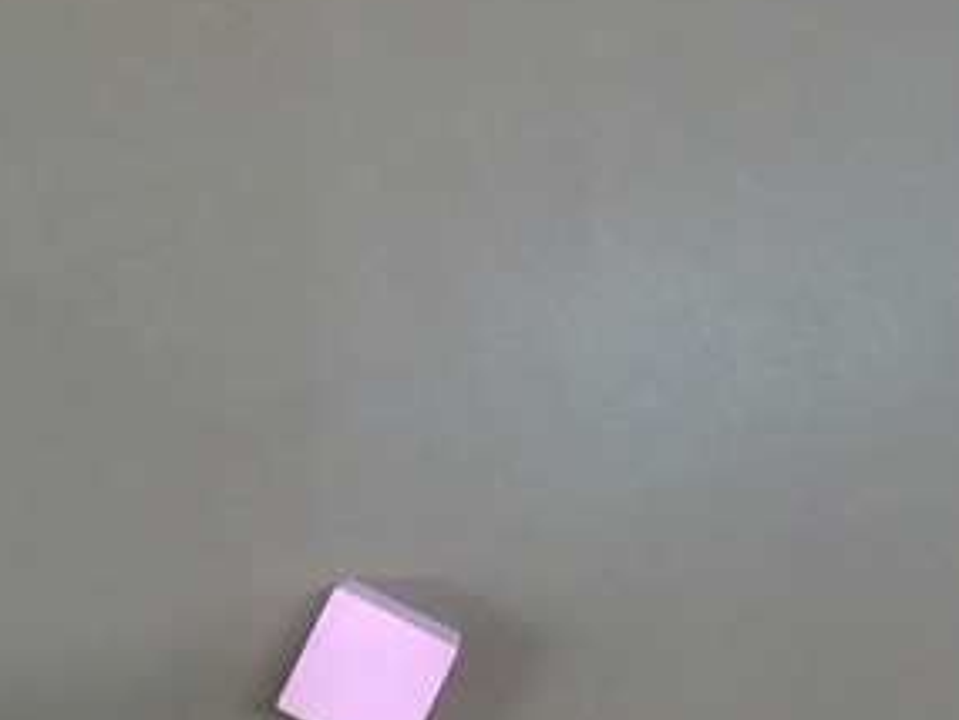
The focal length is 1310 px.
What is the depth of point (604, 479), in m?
0.645
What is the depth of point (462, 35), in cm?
64.7
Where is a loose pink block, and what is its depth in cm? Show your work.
Pixel: (365, 677)
Endpoints: (308, 638), (436, 705)
Size in the image = sqrt((436 - 308)^2 + (705 - 638)^2) = 144 px
Physical size ≈ 6.4 cm
Distance from the camera = focal length * physical size / size in the image = 1310 * 6.4 / 144 = 58.2 cm
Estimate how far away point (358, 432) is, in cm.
64.1
